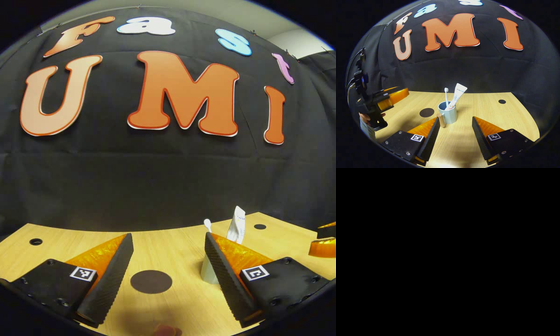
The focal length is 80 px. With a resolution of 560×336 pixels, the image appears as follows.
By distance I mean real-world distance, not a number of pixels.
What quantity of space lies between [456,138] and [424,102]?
380 mm

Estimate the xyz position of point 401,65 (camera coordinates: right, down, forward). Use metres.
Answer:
(-0.497, -0.217, 0.655)

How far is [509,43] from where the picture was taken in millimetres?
279

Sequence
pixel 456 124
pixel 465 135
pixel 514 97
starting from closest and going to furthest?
1. pixel 465 135
2. pixel 456 124
3. pixel 514 97

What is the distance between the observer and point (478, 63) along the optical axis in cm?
43.2

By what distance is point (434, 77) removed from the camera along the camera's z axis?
59.4 centimetres

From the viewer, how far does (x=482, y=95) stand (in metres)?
0.517

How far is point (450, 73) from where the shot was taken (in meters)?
0.535

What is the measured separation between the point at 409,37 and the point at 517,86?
1016 millimetres

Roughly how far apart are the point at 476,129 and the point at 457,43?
0.483 meters

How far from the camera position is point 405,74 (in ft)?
2.279

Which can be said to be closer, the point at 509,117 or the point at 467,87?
the point at 509,117

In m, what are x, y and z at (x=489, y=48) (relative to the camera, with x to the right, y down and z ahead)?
(0.246, -0.247, 0.357)

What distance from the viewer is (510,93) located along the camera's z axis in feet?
1.484

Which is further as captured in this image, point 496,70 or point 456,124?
point 496,70

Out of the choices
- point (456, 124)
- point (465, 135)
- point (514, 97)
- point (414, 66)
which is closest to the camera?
point (465, 135)

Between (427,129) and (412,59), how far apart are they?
2.124ft

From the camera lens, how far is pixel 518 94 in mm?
408

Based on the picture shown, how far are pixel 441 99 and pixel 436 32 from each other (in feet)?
1.819

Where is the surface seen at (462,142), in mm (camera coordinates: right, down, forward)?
(50, 253, 200)

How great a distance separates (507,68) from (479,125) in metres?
0.485

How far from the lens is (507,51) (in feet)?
1.031

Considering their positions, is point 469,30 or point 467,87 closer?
point 469,30
